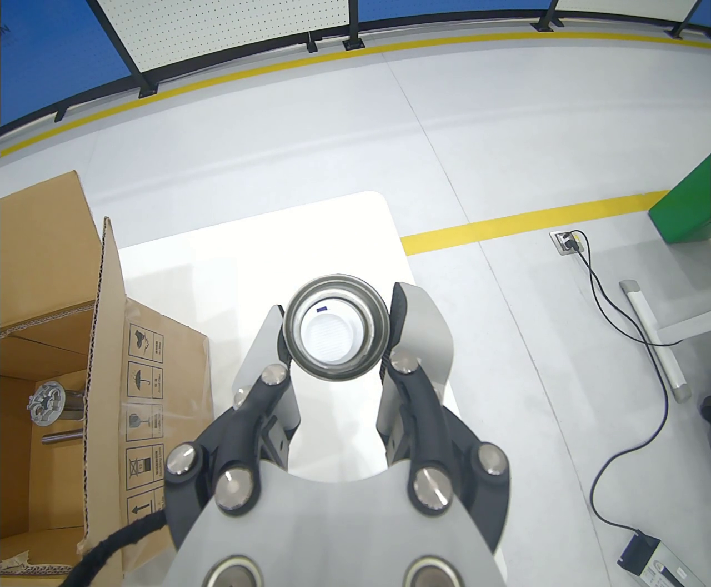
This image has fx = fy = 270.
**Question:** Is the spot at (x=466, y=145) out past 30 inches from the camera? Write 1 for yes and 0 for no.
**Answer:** 1

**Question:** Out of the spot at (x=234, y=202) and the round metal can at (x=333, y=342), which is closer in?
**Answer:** the round metal can at (x=333, y=342)

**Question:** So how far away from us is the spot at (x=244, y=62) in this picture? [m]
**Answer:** 1.750 meters

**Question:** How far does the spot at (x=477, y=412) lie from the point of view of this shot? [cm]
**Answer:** 86.0 centimeters

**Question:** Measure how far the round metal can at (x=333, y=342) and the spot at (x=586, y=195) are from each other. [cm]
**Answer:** 166.9 centimeters

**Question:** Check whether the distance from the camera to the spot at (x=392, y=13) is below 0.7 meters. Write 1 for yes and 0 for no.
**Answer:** 0

